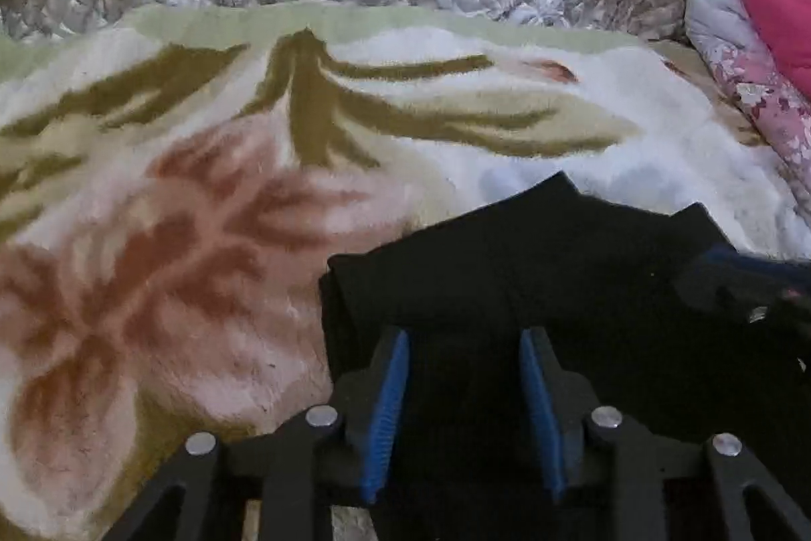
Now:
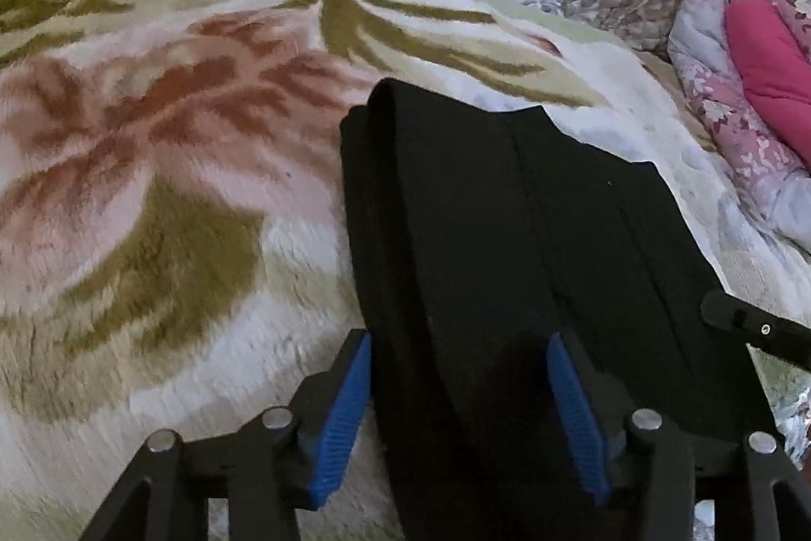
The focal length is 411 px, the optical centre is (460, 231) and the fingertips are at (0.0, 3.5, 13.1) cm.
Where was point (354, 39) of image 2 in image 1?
[333, 130]
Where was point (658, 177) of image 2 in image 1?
[707, 219]
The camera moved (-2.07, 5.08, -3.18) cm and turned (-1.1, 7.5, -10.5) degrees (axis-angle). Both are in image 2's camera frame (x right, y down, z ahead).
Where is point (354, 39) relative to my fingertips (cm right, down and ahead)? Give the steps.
Match in image 1: (333, 130)
Lens distortion: too large to triangulate
Depth by eye ≈ 24.5 cm
Right of the camera ≈ -7.0 cm
Down from the camera ≈ -12.7 cm
Offset = (right, down, depth) − fingertips = (-7.0, -12.7, 24.5) − (0.0, 3.5, 13.1) = (-7.0, -16.2, 11.4) cm
Would the fingertips close on that exact spot? no
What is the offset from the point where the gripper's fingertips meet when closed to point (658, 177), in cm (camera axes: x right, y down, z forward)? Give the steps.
Match in image 1: (707, 219)
Lens distortion: too large to triangulate
Depth by eye ≈ 25.6 cm
Right of the camera ≈ 13.6 cm
Down from the camera ≈ -3.7 cm
Offset = (right, down, depth) − fingertips = (13.6, -3.7, 25.6) − (0.0, 3.5, 13.1) = (13.6, -7.2, 12.5) cm
Would the fingertips close on that exact spot? no
